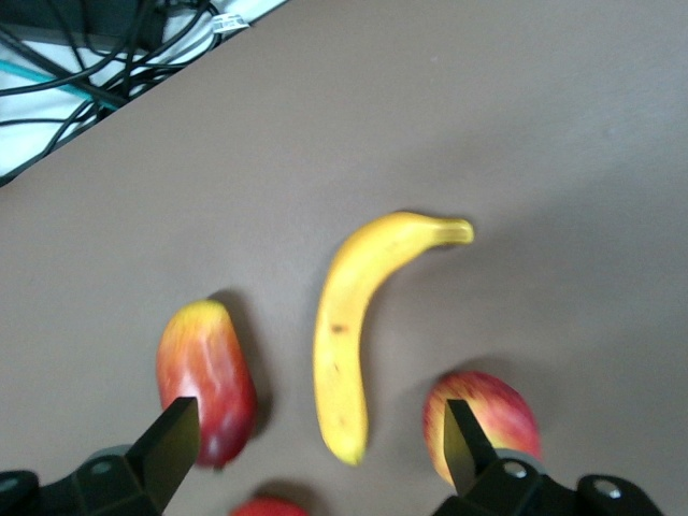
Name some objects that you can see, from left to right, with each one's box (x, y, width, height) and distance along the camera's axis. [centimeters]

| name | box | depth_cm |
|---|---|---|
| red fruit | [157, 300, 100, 168] | 28.2 |
| yellow banana | [313, 212, 160, 253] | 27.1 |
| red fruit | [424, 371, 118, 114] | 24.3 |

